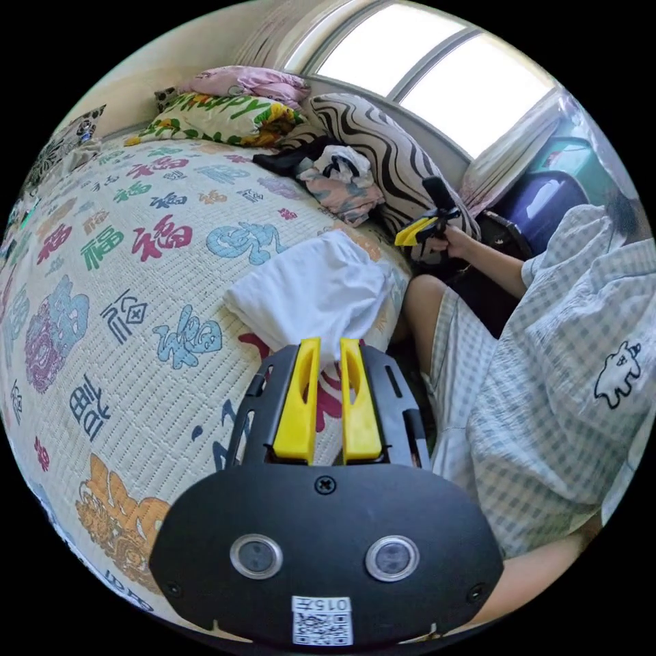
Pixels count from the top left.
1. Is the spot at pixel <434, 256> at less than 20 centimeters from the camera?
No.
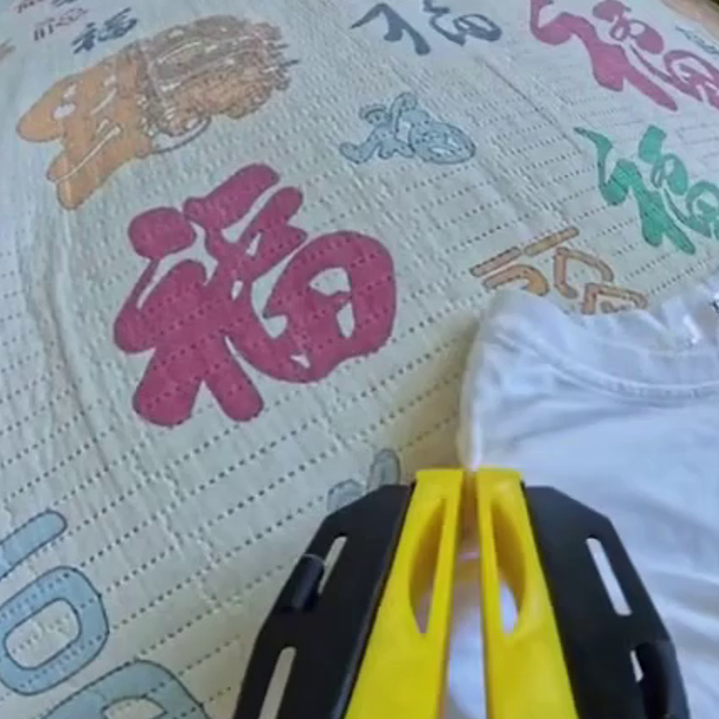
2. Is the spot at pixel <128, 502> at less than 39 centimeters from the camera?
Yes.
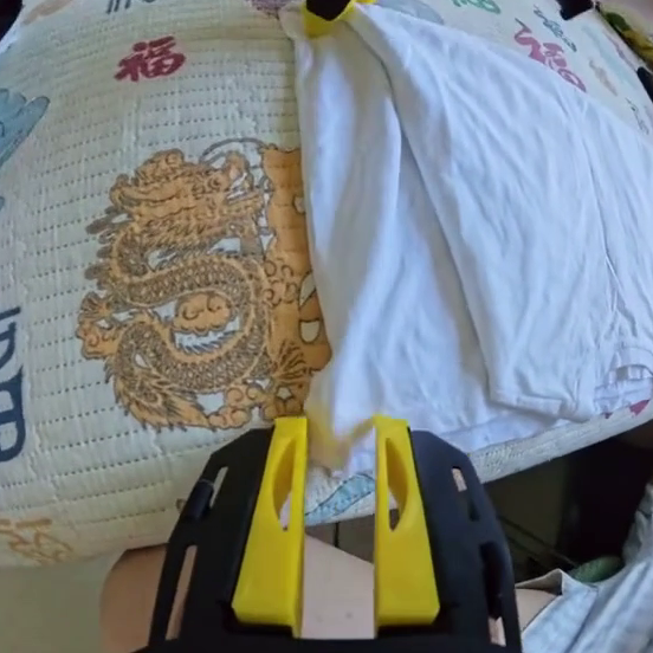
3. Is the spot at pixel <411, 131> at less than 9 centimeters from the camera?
No.
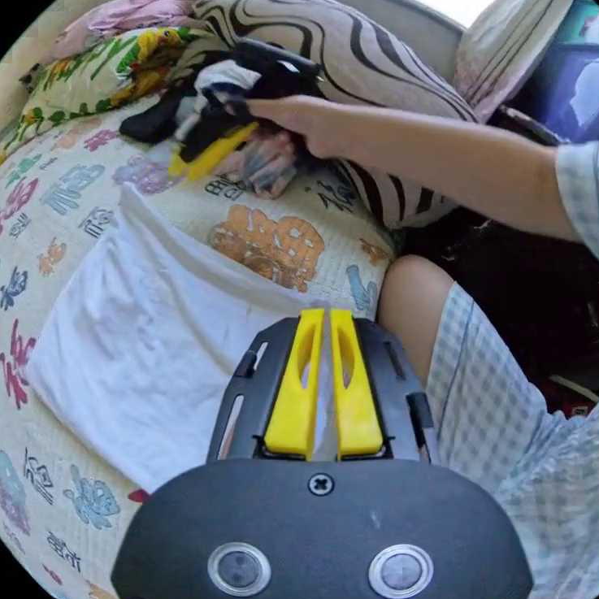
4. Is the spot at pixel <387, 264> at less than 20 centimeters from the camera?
No.
